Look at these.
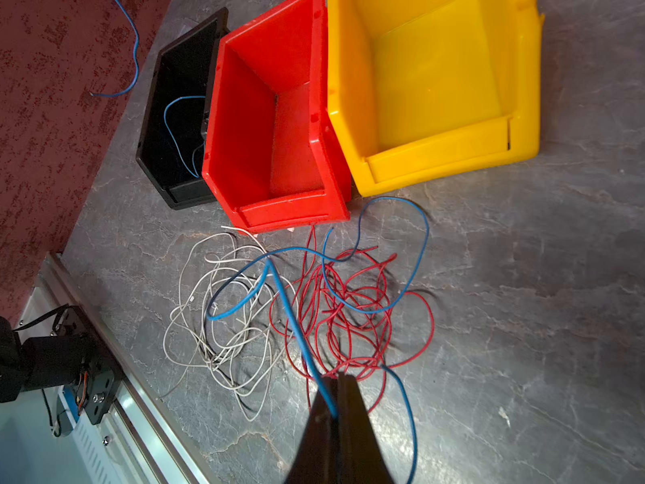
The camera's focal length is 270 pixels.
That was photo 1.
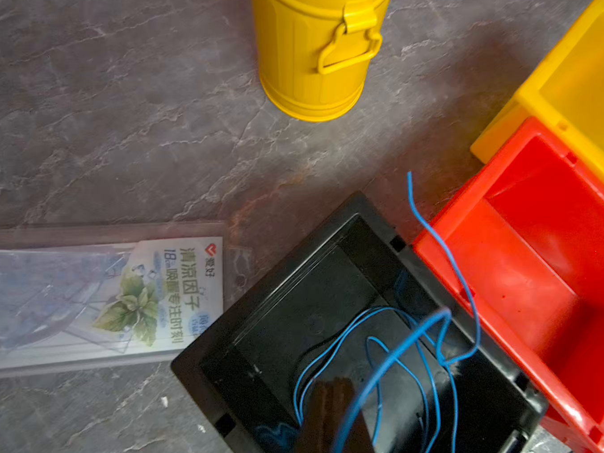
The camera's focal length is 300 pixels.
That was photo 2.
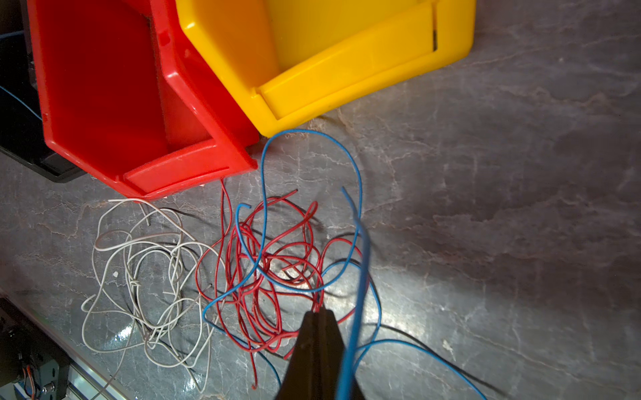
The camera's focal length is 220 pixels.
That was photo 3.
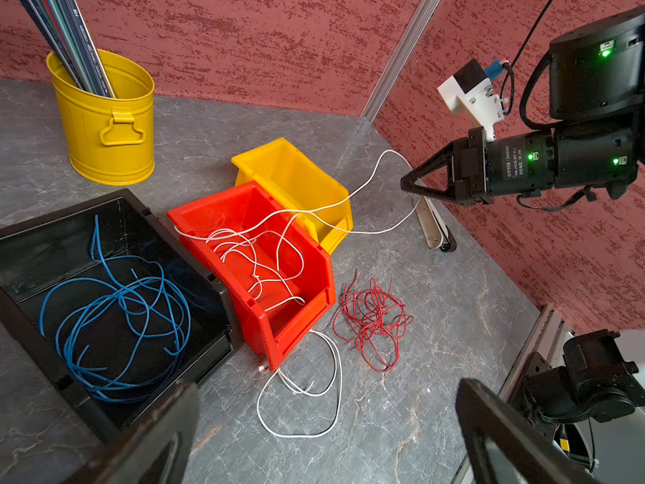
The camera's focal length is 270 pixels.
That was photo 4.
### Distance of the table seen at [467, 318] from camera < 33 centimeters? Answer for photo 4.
no

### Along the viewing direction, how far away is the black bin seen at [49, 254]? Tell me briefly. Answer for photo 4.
Estimated at 24.2 centimeters.

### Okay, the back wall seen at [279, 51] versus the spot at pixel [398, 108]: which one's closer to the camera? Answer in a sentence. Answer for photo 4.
That would be the back wall seen at [279, 51].

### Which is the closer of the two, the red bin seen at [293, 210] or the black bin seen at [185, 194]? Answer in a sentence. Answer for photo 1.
The nearer one is the red bin.

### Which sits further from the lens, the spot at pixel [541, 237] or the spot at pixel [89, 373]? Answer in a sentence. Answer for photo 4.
The spot at pixel [541, 237] is further away.

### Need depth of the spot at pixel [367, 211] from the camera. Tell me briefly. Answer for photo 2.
15.7 centimeters from the camera.

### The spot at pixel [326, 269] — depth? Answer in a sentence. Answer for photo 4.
That's 33.7 centimeters.

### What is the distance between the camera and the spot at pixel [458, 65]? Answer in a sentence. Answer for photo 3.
It's 13.3 centimeters away.

